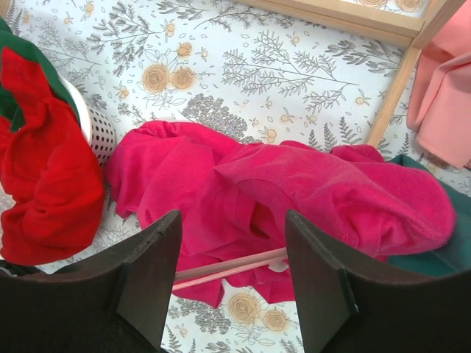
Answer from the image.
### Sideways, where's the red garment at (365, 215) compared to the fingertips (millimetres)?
Looks like 90 mm right.

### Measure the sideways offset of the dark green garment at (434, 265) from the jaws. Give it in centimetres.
Just about 19.3 cm right.

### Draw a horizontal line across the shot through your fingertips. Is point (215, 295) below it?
Yes.

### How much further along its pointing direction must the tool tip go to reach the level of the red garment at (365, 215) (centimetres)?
Approximately 2.7 cm.

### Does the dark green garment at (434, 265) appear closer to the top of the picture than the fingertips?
No.

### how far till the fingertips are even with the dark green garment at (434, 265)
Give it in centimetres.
Around 3.4 cm forward.

